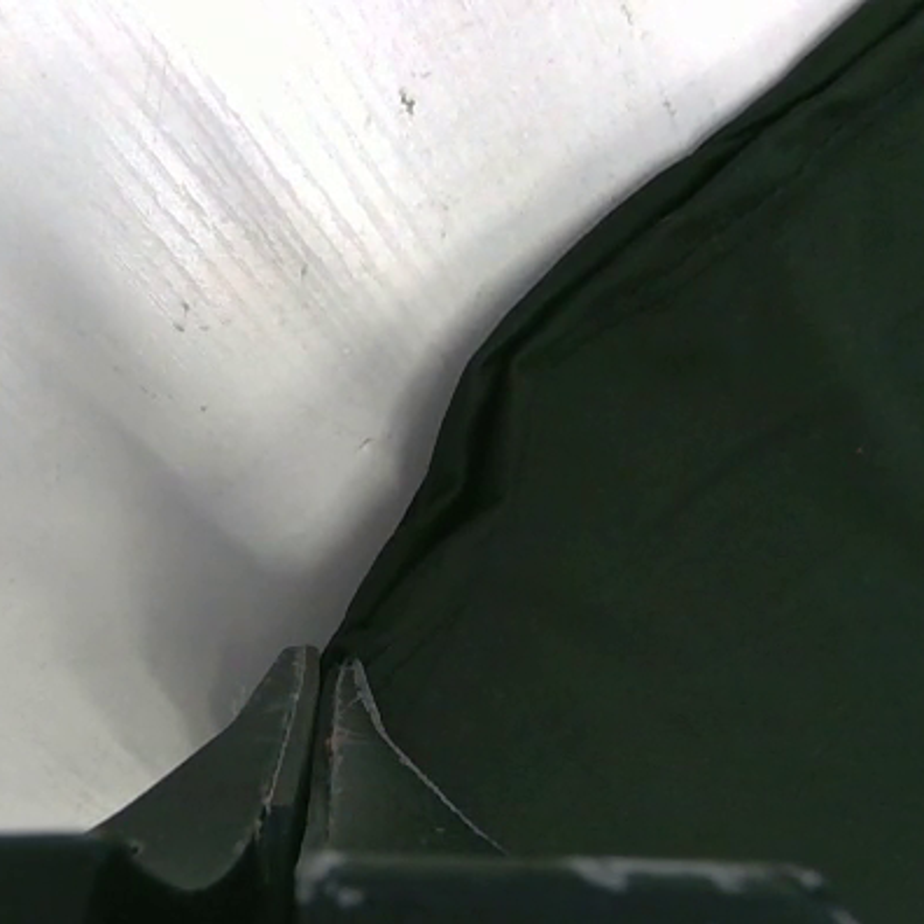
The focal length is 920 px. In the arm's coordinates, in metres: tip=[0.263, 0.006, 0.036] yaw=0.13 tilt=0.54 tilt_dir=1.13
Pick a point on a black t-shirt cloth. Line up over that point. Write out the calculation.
Black t-shirt cloth: at (733, 584)
Where the gripper would land: (286, 609)
Error right in the picture ≈ 0.100 m
Error up in the picture ≈ -0.009 m, ignoring height (the point only appears above the landing spot because of the viewpoint)
Picture right, in the arm's axes = (cos(yaw), sin(yaw)) = (cos(0.13), sin(0.13)) = (0.992, 0.130)
Picture up, in the arm's axes = (-sin(yaw), cos(yaw)) = (-0.130, 0.992)
Move = error right * picture right + error up * picture up = 0.100 * (0.992, 0.130) + (-0.009) * (-0.130, 0.992) = (0.100, 0.004) m
Target = tip + move = (0.263, 0.006) + (0.100, 0.004) = (0.363, 0.010) m
Length of the move = sqrt(0.100^2 + 0.004^2) = 0.100 m
Lined up before moving (within 0.02 m)? 0.100 >= 0.02, so no
